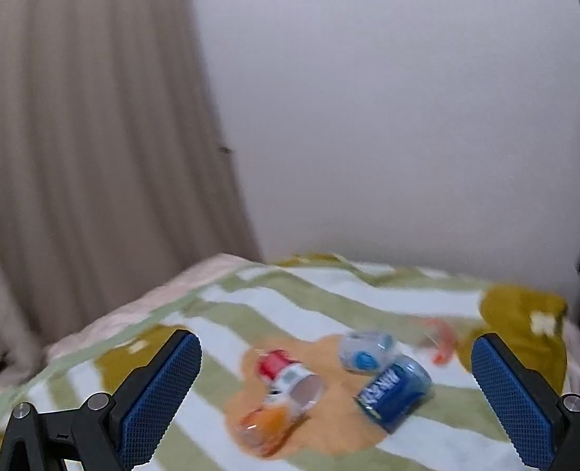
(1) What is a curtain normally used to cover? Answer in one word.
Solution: Window
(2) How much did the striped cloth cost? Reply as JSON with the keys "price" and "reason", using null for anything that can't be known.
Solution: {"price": null, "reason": "The photo doesn't show what the cloth cost, so I can't tell."}
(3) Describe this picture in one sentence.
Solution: A gripper with two blue-padded jaws faces several small, colourful cup-like objects lying on a green-and-white striped cloth, with a curtain and a pale wall behind.
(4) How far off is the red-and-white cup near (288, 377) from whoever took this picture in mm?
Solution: Depth: 416 mm.
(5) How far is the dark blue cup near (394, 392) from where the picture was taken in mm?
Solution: 335 mm or so.
